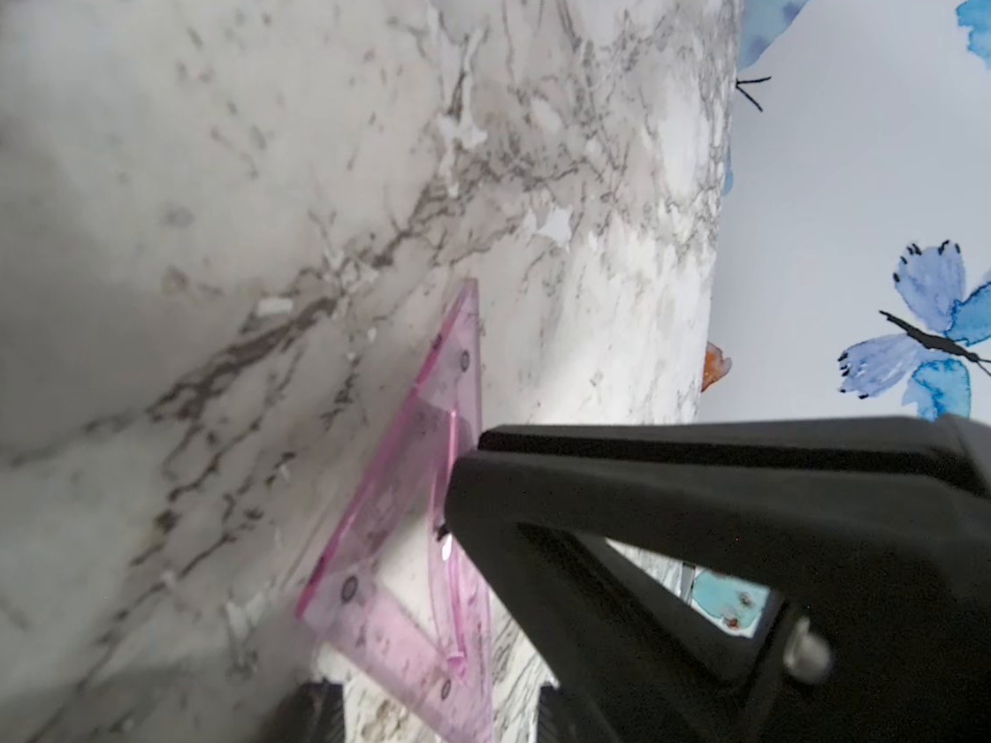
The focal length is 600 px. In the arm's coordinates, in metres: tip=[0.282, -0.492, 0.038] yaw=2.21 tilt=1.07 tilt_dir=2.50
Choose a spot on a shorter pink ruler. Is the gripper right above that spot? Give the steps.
Shorter pink ruler: pixel (431, 670)
Where the gripper would land: (337, 667)
Offset right in the image ≈ 0.030 m
Offset up in the image ≈ -0.021 m
Image right, in the arm's axes = (cos(yaw), sin(yaw)) = (cos(2.21), sin(2.21)) = (-0.597, 0.803)
Image up, in the arm's axes = (-sin(yaw), cos(yaw)) = (-0.803, -0.597)
Move = offset right × image right + offset up × image up = 0.030 × (-0.597, 0.803) + (-0.021) × (-0.803, -0.597) = (-0.001, 0.037) m
Target = tip + move = (0.282, -0.492) + (-0.001, 0.037) = (0.281, -0.455) m
Distance to move = √((-0.001)² + 0.037²) = 0.037 m
Lined up (within 0.02 m)? 0.037 ≥ 0.02, so no
